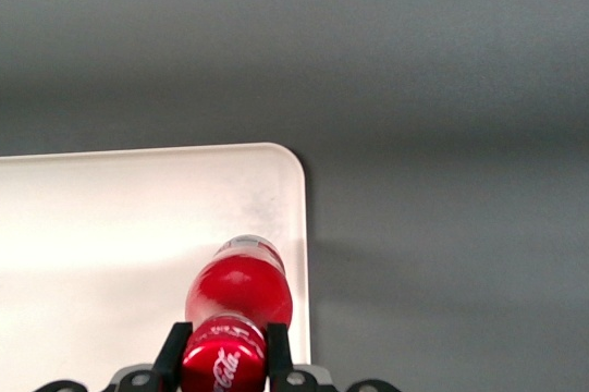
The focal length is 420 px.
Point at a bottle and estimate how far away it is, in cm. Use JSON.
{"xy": [237, 296], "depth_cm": 16.6}
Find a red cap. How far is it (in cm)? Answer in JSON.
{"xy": [223, 381], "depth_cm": 11.7}
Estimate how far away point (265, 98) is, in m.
0.385
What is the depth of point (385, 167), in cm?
37.4
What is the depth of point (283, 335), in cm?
13.8
